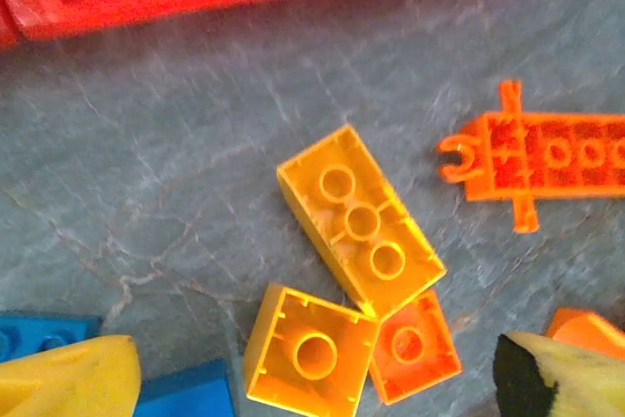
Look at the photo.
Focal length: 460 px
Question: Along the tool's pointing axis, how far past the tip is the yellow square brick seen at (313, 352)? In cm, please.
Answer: 3.4 centimetres.

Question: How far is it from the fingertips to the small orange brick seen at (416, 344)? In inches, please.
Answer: 3.5 inches.

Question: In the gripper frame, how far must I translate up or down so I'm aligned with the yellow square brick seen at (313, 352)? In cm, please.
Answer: Down: 3.4 centimetres.

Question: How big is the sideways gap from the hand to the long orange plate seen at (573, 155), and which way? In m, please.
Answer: Right: 0.106 metres.

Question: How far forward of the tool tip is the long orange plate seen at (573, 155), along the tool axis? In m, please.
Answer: 0.104 metres.

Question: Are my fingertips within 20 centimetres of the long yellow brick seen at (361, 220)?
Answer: Yes.

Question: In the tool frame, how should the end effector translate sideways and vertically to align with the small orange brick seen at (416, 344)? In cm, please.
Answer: Right: 3.9 centimetres, down: 5.4 centimetres.

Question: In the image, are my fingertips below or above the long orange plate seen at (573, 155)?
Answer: Below.

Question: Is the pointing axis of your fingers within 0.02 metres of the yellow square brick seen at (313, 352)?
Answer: No.

